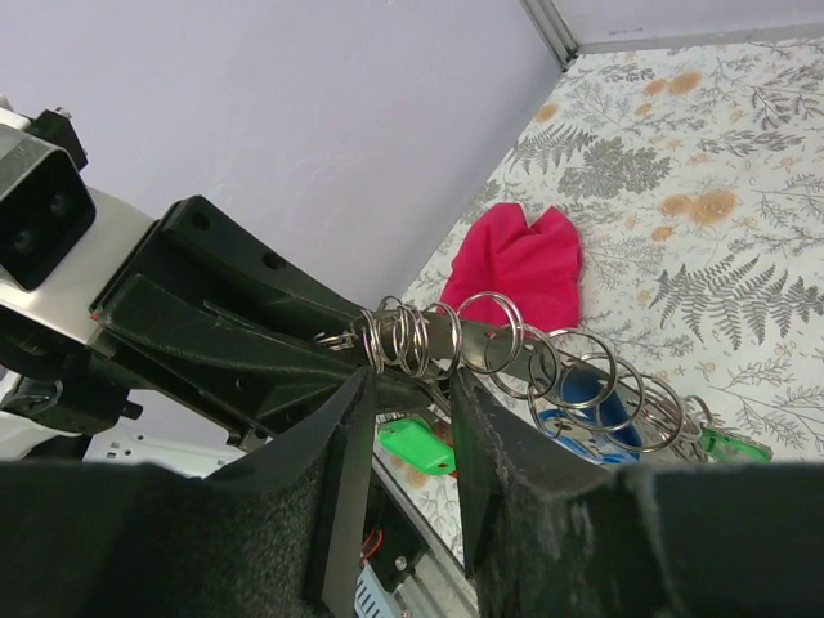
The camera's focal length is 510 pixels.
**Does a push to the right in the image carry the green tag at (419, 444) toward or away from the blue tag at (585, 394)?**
Toward

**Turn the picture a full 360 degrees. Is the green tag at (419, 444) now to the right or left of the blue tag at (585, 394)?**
Left

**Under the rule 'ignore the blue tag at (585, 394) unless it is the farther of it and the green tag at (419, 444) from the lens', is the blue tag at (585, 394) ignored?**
Yes

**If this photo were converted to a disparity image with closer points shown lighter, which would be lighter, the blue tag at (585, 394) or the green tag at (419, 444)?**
The blue tag

